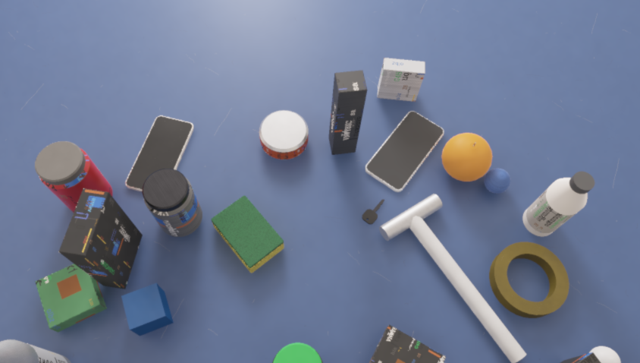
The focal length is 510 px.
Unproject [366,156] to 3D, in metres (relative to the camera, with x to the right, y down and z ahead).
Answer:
(0.082, -0.045, 0.904)

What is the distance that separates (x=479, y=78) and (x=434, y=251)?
38.1 centimetres

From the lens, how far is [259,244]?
2.594ft

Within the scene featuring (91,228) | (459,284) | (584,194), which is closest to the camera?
(91,228)

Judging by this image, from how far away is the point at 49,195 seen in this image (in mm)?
850

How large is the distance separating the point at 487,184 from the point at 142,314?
57.8 centimetres

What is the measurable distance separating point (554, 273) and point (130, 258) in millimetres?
657

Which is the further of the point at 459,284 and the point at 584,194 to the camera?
the point at 459,284

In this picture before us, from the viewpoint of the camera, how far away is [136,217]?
2.749ft

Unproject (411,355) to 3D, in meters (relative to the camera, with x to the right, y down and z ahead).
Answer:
(0.129, 0.245, 0.723)

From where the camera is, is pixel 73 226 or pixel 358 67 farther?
pixel 358 67

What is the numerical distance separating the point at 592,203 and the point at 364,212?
15.52 inches

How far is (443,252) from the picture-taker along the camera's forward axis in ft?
2.632

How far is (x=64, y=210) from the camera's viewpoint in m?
0.839

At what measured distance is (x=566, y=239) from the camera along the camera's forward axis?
2.776 feet

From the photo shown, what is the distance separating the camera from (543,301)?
774 mm

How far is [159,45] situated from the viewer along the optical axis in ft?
3.271
